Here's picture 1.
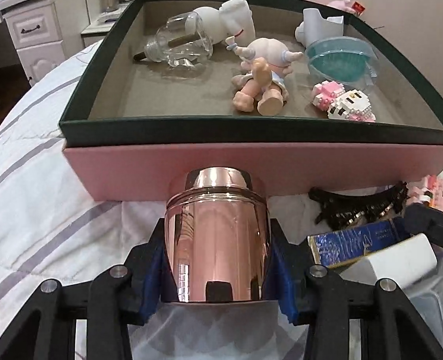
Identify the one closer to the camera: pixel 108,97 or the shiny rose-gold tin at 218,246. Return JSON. {"answer": "shiny rose-gold tin at 218,246"}
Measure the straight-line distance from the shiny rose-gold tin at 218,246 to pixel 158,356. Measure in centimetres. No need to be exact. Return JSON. {"answer_cm": 6}
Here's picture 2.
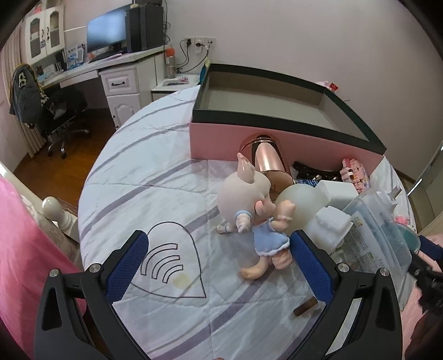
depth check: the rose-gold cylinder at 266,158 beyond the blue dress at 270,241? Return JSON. {"answer": true}
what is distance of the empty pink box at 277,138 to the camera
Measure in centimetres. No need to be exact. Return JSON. {"answer_cm": 16}
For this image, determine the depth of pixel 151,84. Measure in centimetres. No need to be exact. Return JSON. {"answer_cm": 99}
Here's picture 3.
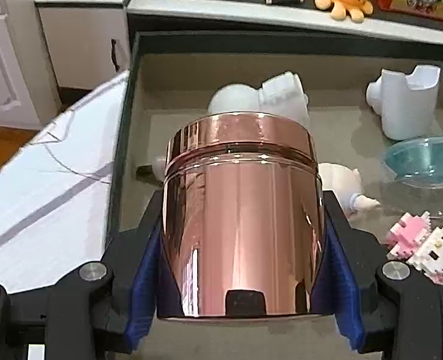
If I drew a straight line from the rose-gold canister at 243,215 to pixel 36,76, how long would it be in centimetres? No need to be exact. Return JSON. {"answer_cm": 119}
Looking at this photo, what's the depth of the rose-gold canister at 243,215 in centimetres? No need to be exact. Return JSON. {"answer_cm": 9}
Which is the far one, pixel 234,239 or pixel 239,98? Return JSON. {"answer": "pixel 239,98"}
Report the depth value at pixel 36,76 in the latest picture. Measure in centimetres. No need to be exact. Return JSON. {"answer_cm": 106}
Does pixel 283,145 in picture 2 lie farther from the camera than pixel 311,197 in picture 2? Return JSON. {"answer": true}
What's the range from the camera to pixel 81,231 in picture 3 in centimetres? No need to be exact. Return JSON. {"answer_cm": 22}
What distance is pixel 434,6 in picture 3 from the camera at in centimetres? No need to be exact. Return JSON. {"answer_cm": 99}
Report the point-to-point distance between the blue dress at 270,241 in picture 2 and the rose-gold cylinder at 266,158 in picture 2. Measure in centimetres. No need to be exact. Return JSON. {"answer_cm": 7}
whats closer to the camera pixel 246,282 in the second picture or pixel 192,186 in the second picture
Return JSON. {"answer": "pixel 246,282 in the second picture"}
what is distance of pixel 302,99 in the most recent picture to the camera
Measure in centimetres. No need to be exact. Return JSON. {"answer_cm": 23}
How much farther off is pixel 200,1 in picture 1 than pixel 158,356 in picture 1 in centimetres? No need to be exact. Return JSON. {"answer_cm": 14}
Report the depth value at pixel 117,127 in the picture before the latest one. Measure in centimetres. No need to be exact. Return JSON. {"answer_cm": 110}
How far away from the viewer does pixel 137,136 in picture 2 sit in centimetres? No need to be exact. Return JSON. {"answer_cm": 20}
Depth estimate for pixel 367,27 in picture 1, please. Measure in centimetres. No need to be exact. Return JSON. {"answer_cm": 22}
